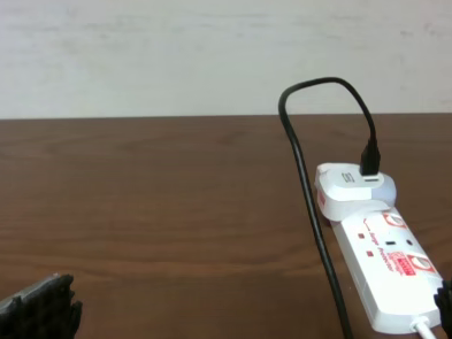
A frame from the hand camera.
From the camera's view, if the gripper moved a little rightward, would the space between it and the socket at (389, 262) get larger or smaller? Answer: smaller
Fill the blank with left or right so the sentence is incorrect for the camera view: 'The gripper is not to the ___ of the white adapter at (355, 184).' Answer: left
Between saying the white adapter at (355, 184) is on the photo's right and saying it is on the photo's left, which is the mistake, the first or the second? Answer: the second
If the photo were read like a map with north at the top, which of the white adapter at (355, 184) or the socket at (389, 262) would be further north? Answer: the white adapter
